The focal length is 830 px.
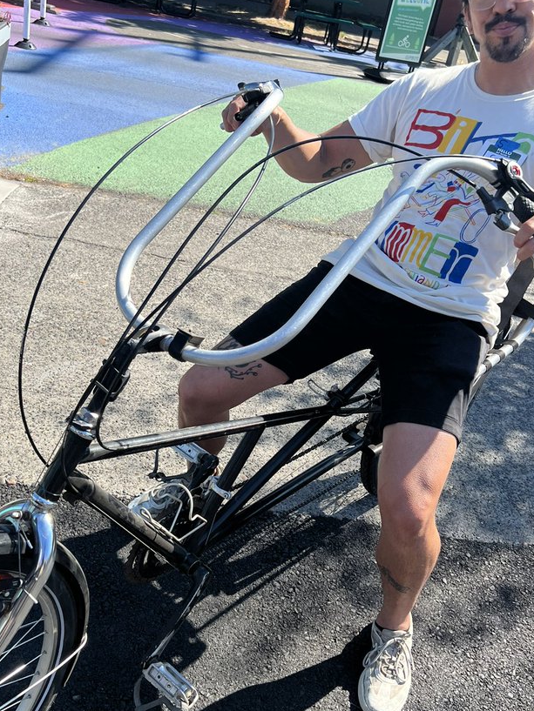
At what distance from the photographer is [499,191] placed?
1.98m

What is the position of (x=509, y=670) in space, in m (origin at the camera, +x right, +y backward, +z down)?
(0.82, -2.78, 1.07)

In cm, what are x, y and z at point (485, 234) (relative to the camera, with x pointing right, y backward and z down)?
(68, -261, -37)

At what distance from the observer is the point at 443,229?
264 cm

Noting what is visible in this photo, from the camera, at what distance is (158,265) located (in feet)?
16.7

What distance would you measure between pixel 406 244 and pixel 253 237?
3.44m

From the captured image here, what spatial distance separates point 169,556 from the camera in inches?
91.2

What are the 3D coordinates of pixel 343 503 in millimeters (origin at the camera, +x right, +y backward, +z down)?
(322, -3473, 623)

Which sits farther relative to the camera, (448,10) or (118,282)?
(448,10)

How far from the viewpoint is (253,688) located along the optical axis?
8.29 ft

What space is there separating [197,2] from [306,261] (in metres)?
16.7

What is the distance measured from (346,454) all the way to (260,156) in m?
5.26

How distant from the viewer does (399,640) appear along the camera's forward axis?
2638 millimetres

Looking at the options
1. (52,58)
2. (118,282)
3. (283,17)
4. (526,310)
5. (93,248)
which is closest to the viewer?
(118,282)

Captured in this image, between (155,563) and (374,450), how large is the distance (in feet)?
3.53

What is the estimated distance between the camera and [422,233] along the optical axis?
267 centimetres

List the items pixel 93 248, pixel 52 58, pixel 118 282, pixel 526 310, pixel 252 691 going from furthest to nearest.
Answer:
pixel 52 58
pixel 93 248
pixel 526 310
pixel 252 691
pixel 118 282

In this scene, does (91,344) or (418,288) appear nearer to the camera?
(418,288)

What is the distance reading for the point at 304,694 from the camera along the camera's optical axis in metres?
2.56

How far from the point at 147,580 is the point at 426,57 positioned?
11205 millimetres

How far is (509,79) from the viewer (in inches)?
104

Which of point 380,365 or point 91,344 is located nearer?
point 380,365

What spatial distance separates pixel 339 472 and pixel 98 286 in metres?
1.91
